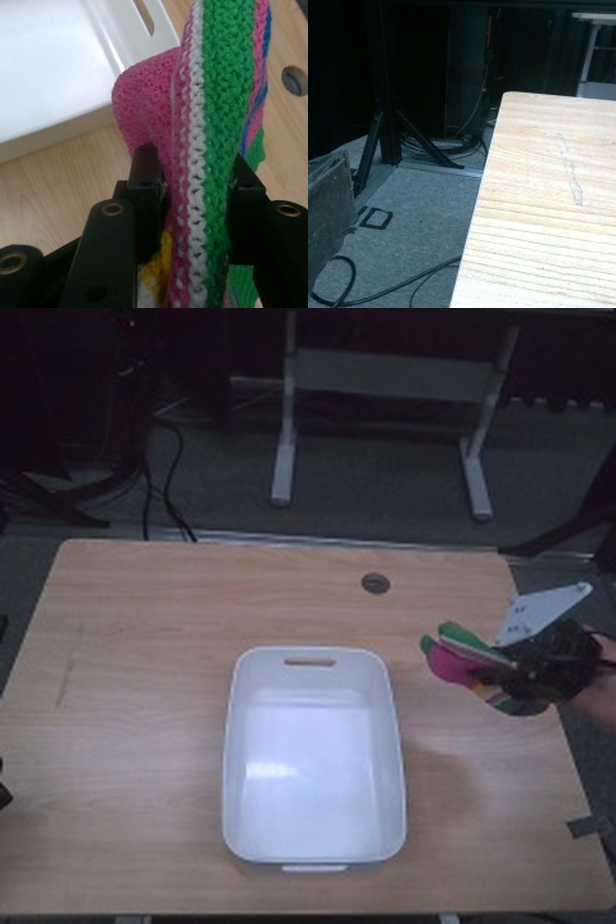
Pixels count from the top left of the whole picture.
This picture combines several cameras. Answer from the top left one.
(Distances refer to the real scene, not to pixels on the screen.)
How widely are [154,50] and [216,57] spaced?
235 mm

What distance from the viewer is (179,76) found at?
0.085 m

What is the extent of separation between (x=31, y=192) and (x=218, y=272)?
0.808ft

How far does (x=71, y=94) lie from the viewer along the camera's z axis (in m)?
0.310

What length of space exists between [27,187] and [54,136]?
0.063 meters

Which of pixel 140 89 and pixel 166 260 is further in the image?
pixel 140 89

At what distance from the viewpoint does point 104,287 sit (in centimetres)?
5.0

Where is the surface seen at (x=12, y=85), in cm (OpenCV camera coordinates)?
(-15.1, -7.3, 29.7)

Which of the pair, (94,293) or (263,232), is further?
(263,232)

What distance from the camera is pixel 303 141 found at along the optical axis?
379 mm

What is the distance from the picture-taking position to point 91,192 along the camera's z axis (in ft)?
0.954

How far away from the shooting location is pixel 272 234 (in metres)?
0.066

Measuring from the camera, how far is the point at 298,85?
0.403m

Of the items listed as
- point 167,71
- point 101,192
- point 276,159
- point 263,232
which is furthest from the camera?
point 276,159

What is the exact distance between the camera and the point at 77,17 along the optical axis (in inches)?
13.20

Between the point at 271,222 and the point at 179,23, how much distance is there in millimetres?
361

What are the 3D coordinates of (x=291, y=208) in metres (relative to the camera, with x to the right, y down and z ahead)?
(0.036, 0.014, 0.072)

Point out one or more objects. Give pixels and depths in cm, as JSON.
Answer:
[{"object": "white bin", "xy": [13, 82], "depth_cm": 29.8}]
